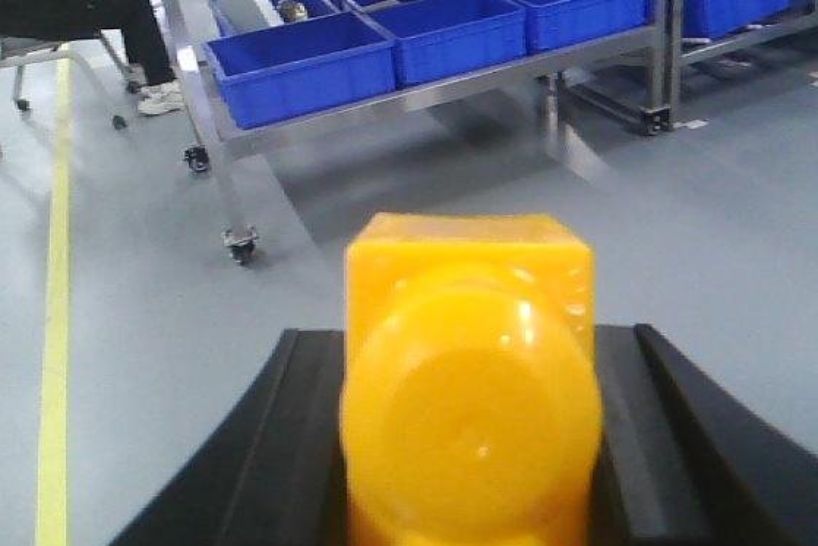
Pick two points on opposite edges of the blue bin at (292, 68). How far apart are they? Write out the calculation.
True size ~ 46.3 cm
Edges: (219, 87), (390, 44)
Apparent size = sqrt((390 - 219)**2 + (87 - 44)**2) = 176 px
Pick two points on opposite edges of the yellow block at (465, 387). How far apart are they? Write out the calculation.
True size ~ 2.9 cm
Edges: (344, 387), (597, 387)
Apparent size = 597 - 344 = 253 px
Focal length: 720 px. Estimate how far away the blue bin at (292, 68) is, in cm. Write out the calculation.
Distance from the camera = focal length * true size / apparent size = 720 * 46.3 / 176 = 189.4 cm
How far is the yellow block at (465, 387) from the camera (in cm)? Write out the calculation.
Distance from the camera = focal length * true size / apparent size = 720 * 2.9 / 253 = 8.3 cm
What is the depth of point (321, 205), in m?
2.32
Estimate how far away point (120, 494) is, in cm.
142.7
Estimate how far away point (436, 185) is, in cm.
236.5
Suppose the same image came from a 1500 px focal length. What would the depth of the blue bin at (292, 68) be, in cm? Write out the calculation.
Distance from the camera = focal length * true size / apparent size = 1500 * 46.3 / 176 = 394.6 cm
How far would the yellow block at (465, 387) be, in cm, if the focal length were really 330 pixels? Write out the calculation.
Distance from the camera = focal length * true size / apparent size = 330 * 2.9 / 253 = 3.8 cm
